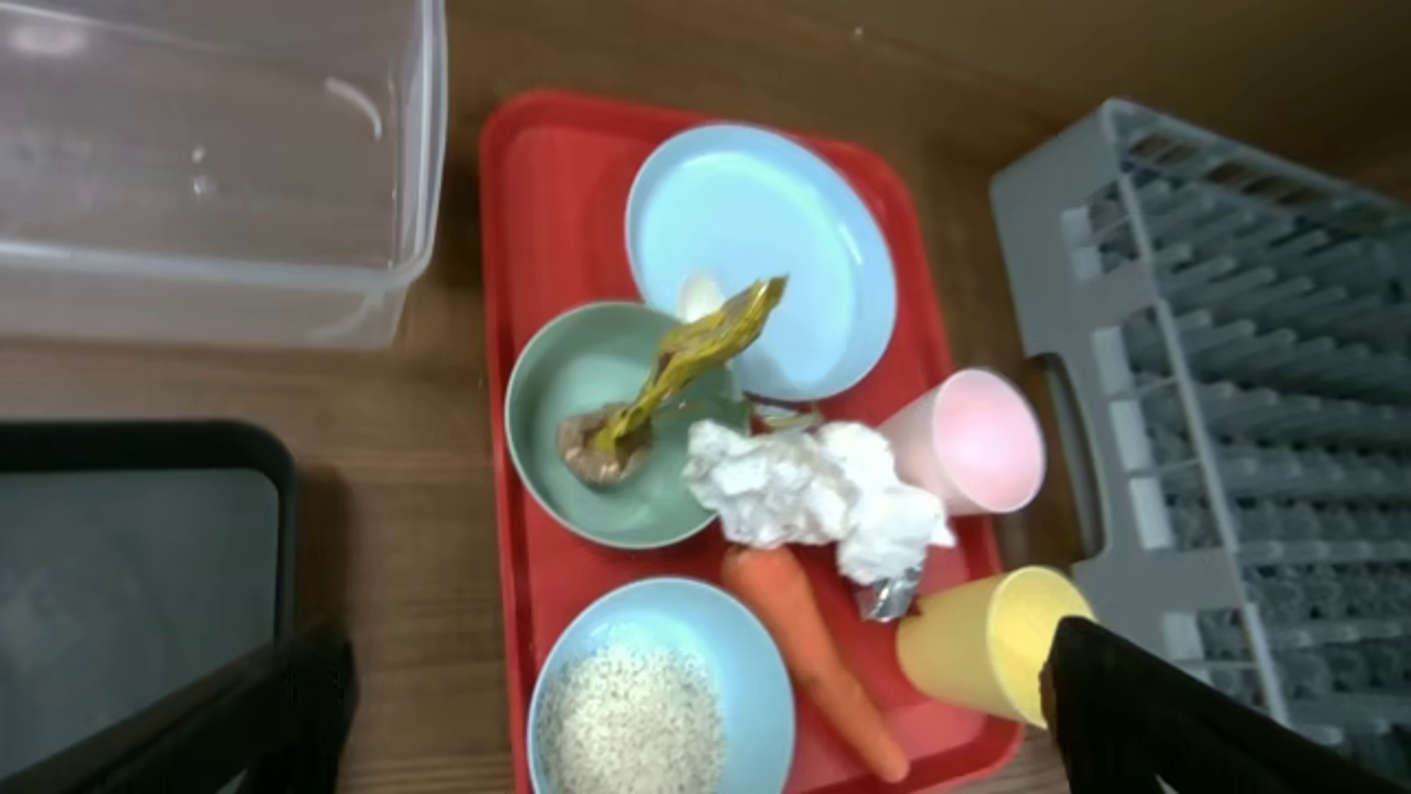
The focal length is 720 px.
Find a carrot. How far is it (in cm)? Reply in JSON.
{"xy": [761, 572], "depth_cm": 34.7}
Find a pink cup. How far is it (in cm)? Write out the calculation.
Position in the image: (966, 437)
Opposite edges: (931, 391), (1011, 510)
Span in the image = √((1011 - 931)² + (510 - 391)²) = 143 px
Actual span ≈ 7.4 cm
Distance from the camera = focal length × actual span / span in the image = 720 × 7.4 / 143 = 37.3 cm
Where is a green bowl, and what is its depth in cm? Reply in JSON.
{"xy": [585, 360], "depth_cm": 37.1}
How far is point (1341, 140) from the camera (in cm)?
78.1
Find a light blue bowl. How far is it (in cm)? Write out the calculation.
Position in the image: (746, 212)
Opposite edges: (650, 156), (878, 358)
Span in the image = √((878 - 650)² + (358 - 156)²) = 305 px
Actual span ≈ 18.6 cm
Distance from the camera = focal length × actual span / span in the image = 720 × 18.6 / 305 = 43.9 cm
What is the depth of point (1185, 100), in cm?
69.9
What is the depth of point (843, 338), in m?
0.460
